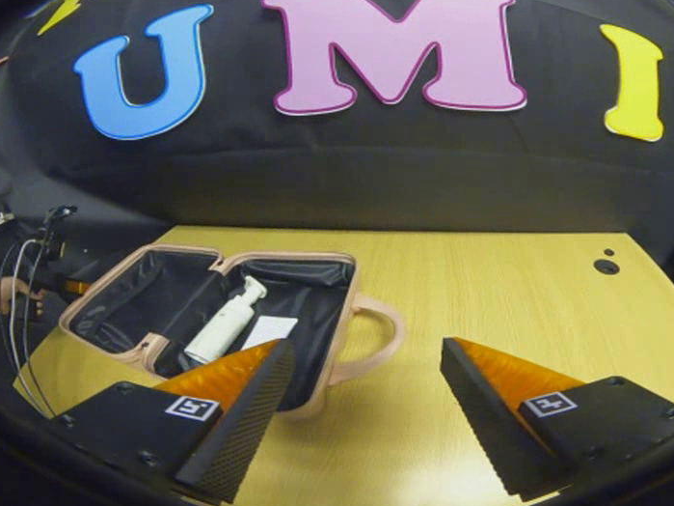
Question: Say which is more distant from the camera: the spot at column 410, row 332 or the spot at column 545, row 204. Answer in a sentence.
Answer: Comparing the spot at column 410, row 332 with the spot at column 545, row 204, the object at greater depth is the spot at column 545, row 204.

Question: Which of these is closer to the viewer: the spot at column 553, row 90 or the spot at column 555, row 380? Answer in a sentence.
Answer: Comparing the spot at column 553, row 90 with the spot at column 555, row 380, the nearer to the camera is the spot at column 555, row 380.

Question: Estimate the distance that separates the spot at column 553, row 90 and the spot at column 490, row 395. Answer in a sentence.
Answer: From the spot at column 553, row 90 to the spot at column 490, row 395 it is 48.1 cm.

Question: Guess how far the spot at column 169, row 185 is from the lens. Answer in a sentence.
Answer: Looking through the camera, the spot at column 169, row 185 is about 56.8 cm away.

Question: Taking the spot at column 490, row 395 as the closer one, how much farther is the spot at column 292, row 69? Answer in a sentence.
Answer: Seen from the camera, the spot at column 292, row 69 lies further off than the spot at column 490, row 395 by about 28.7 cm.

